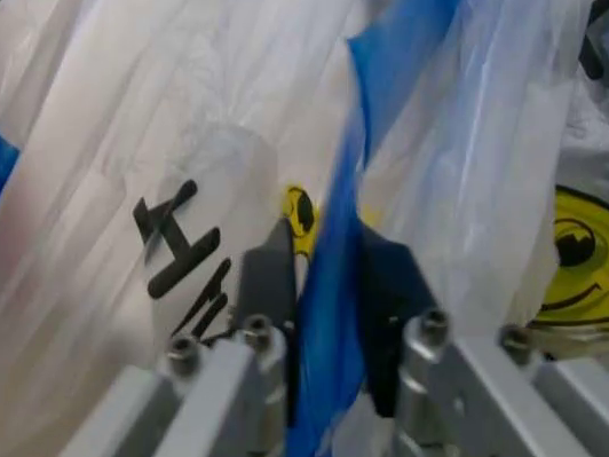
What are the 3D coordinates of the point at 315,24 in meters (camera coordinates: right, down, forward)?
(0.008, -0.112, 0.275)

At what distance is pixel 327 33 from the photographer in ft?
0.898

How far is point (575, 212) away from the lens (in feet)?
0.639

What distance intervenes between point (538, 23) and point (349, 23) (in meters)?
0.115

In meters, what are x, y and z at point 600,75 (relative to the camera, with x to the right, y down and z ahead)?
(0.137, -0.053, 0.181)

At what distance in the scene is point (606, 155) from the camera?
0.185 metres

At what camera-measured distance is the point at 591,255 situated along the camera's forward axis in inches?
7.68

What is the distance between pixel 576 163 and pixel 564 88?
2.8 cm

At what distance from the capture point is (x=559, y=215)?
0.199 m

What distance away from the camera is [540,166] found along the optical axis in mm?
197

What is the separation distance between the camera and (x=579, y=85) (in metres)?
0.185

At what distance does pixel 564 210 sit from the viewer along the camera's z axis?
19.7 cm

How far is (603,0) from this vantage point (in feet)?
0.577

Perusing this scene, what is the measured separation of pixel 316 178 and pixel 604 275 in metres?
0.172

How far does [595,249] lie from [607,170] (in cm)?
3.0

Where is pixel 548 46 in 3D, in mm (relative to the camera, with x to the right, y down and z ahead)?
(119, -67, 188)
